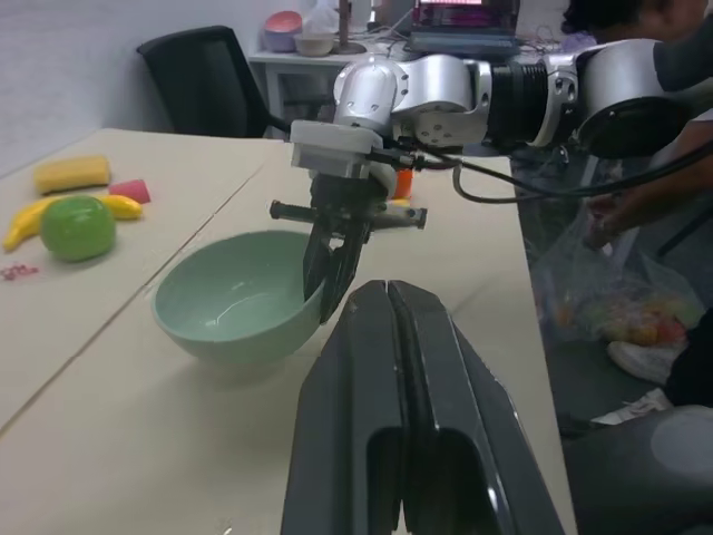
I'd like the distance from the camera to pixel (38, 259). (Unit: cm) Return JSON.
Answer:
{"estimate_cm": 47.8}
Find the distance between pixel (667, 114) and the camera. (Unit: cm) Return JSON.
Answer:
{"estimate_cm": 27.5}
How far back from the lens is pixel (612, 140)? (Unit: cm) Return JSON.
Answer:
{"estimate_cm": 29.9}
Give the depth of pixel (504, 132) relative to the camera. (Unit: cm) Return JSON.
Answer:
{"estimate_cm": 31.7}
